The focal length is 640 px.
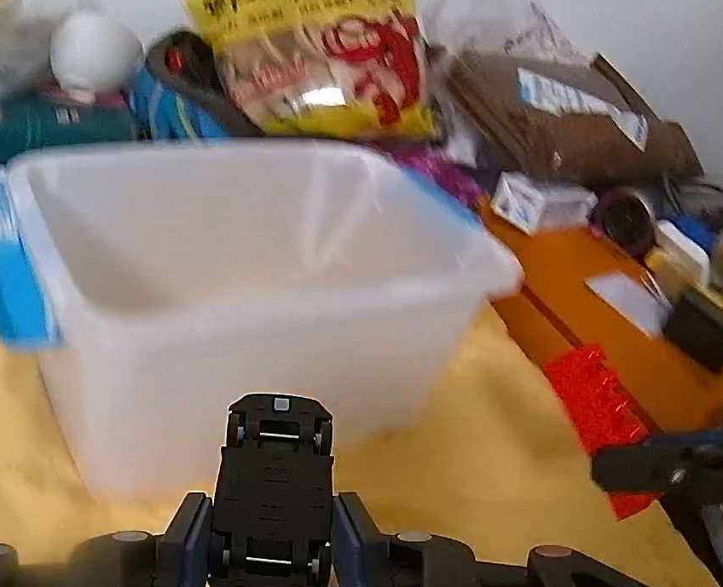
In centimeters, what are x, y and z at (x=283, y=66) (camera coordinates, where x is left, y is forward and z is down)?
(7.6, 64.1, -24.1)

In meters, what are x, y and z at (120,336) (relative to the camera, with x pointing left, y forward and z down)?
(0.093, 0.235, 0.016)

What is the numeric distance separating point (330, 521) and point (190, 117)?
20.72 inches

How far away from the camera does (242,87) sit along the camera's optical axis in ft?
2.136

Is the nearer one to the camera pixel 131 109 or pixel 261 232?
pixel 261 232

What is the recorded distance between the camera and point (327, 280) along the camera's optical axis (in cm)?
52.5

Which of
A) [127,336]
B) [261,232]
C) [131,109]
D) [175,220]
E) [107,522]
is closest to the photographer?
[127,336]

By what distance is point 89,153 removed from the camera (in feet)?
1.185

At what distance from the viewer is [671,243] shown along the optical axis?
58.9cm

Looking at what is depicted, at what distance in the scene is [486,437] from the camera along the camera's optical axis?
1.494ft

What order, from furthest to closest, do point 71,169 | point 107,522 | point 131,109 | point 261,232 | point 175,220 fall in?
point 131,109, point 261,232, point 175,220, point 71,169, point 107,522

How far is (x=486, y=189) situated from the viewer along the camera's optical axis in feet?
2.333

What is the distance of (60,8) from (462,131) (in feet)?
1.448

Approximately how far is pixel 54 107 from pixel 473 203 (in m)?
0.439

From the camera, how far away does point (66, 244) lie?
372 millimetres

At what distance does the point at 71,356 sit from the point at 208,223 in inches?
7.16

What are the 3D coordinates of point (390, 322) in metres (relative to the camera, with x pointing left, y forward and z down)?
(-0.016, 0.343, 0.015)

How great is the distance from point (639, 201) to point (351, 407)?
42.9 cm

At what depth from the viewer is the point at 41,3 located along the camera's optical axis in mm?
518

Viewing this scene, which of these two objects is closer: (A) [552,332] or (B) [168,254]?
(B) [168,254]

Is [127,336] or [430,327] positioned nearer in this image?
[127,336]

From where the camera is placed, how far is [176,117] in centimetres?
59.1

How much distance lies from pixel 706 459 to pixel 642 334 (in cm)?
30.1
